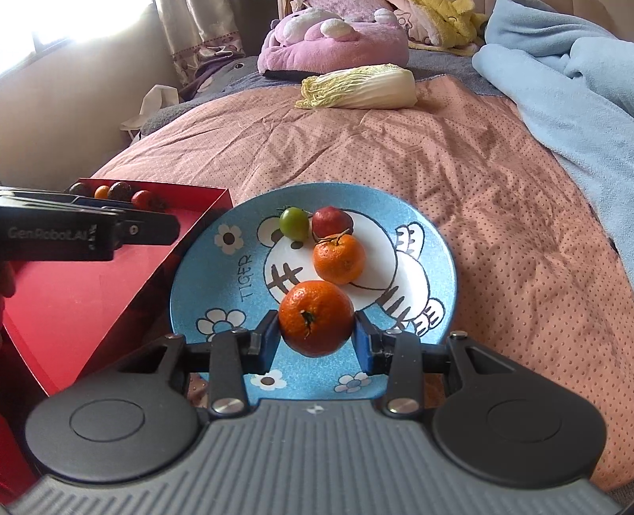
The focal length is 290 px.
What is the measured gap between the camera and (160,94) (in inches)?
42.30

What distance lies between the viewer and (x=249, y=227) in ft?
0.868

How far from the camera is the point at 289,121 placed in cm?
45.0

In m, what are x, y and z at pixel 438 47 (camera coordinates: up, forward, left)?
(0.769, 0.867, -0.464)

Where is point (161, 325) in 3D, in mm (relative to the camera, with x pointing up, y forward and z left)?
(-59, 201, 120)

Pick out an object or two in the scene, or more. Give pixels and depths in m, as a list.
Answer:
- mandarin (315,323): 0.123 m

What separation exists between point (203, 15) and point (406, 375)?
69.09 inches

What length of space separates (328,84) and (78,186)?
0.444 m

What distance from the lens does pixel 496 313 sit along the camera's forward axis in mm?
180

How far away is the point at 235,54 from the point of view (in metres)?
1.253

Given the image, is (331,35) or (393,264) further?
(331,35)

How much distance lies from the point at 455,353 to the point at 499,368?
0.015 metres

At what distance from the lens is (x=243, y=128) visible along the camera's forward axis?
0.442 m

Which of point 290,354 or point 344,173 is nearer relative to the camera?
point 290,354

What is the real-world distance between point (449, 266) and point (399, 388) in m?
0.141

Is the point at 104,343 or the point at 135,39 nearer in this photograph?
the point at 104,343

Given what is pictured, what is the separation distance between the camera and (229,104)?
0.531 m

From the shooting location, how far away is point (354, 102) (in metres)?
0.439
